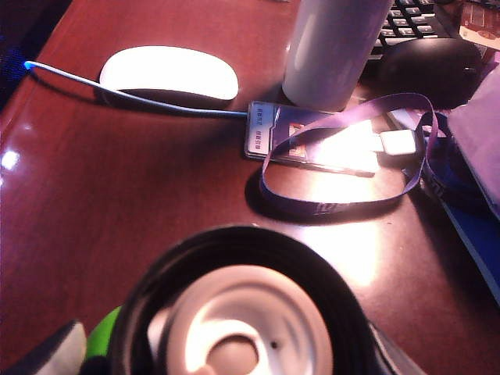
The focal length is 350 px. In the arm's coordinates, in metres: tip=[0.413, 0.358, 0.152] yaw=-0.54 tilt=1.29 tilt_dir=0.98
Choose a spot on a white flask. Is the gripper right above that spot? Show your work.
White flask: at (336, 31)
Where the gripper would land: (221, 324)
Gap right in the picture ~ 0.066 m
Gap up in the picture ~ 0.222 m
Picture right, in the arm's axes = (cos(yaw), sin(yaw)) = (cos(-0.54), sin(-0.54)) = (0.858, -0.514)
Picture up, in the arm's axes = (-sin(yaw), cos(yaw)) = (0.514, 0.858)
Move = gap right * picture right + gap up * picture up = 0.066 * (0.858, -0.514) + 0.222 * (0.514, 0.858) = (0.171, 0.157) m
Target = tip + move = (0.413, 0.358) + (0.171, 0.157) = (0.584, 0.515) m
Length of the move = sqrt(0.171**2 + 0.157**2) = 0.232 m
Lined up (within 0.02 m)? 0.232 >= 0.02, so no
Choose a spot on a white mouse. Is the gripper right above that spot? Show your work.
White mouse: at (150, 72)
Where the gripper would land: (221, 324)
Gap right in the picture ~ -0.070 m
Gap up in the picture ~ 0.228 m
Picture right, in the arm's axes = (cos(yaw), sin(yaw)) = (cos(-0.54), sin(-0.54)) = (0.858, -0.514)
Picture up, in the arm's axes = (-sin(yaw), cos(yaw)) = (0.514, 0.858)
Move = gap right * picture right + gap up * picture up = -0.070 * (0.858, -0.514) + 0.228 * (0.514, 0.858) = (0.057, 0.232) m
Target = tip + move = (0.413, 0.358) + (0.057, 0.232) = (0.470, 0.590) m
Length of the move = sqrt(0.057**2 + 0.232**2) = 0.239 m
Lined up (within 0.02 m)? 0.239 >= 0.02, so no
